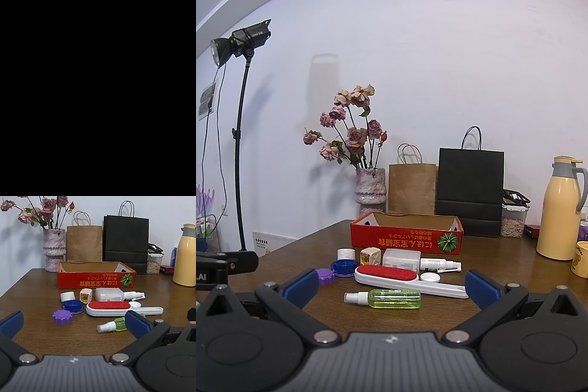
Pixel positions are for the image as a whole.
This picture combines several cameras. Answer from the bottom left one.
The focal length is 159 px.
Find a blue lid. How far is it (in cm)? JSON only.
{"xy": [73, 306], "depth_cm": 43.9}
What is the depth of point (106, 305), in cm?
43.1
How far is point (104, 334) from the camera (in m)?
0.347
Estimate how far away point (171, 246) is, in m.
0.936
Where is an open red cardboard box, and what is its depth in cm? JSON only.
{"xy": [92, 279], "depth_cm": 62.8}
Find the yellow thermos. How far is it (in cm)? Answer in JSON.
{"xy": [187, 256], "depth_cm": 63.0}
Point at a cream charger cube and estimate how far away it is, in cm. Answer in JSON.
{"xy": [85, 296], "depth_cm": 49.7}
